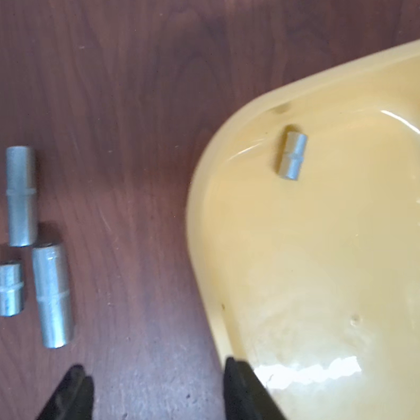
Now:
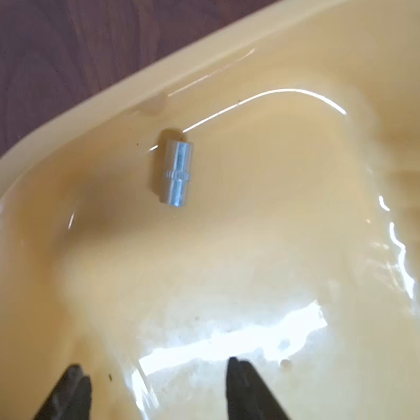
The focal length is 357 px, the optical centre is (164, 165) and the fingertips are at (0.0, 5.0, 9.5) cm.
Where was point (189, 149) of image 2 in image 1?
[305, 140]
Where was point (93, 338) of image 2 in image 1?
[217, 273]
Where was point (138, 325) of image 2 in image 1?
[249, 269]
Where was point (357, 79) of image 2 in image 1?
out of view
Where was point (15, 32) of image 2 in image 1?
[189, 43]
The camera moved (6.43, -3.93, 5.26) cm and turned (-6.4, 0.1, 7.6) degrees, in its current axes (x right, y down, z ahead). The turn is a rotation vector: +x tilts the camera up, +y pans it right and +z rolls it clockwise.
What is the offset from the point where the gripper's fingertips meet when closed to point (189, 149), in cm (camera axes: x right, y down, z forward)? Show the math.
Same point in image 1: (305, 140)
Lens distortion: small
Corrected for the turn = (305, 140) rotated by (6.4, -0.1, -7.6) degrees = (299, 81)
Shift in x = 299 - 189 = 110 px
Pixels from centre = 299 - 164 = 135 px
Depth = (focal length · move right - pixels from centre · move ahead) / shift = (357 · 6.43 - 135 · 5.26) / 110 = (2295.51 - 710.1) / 110 = 1585.41 / 110 = 14.4 cm
Right of the camera = (x - centre x) · depth / focal length = (189 - 164) · 14.4 / 357 = 1.0 cm
Down from the camera = (y - centre y) · depth / focal length = (149 - 165) · 14.4 / 357 = -0.6 cm
From the fingertips = (right, down, depth) - fingertips = (1.0, -0.6, 14.4) - (0.0, 5.0, 9.5) = (1.0, -5.6, 4.9) cm
Between the fingers? no
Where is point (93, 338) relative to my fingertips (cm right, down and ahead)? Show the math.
Same point in image 1: (217, 273)
Lens distortion: small
Corrected for the turn = (217, 273) rotated by (6.4, -0.1, -7.6) degrees = (226, 223)
Shift in x = 226 - 93 = 133 px
Pixels from centre = 226 - 164 = 62 px
Depth = (focal length · move right - pixels from centre · move ahead) / shift = (357 · 6.43 - 62 · 5.26) / 133 = (2295.51 - 326.12) / 133 = 1969.39 / 133 = 14.8 cm
Right of the camera ≈ -2.9 cm
Down from the camera ≈ 6.7 cm
From the fingertips = (right, down, depth) - fingertips = (-2.9, 6.7, 14.8) - (0.0, 5.0, 9.5) = (-2.9, 1.7, 5.3) cm
Between the fingers? no
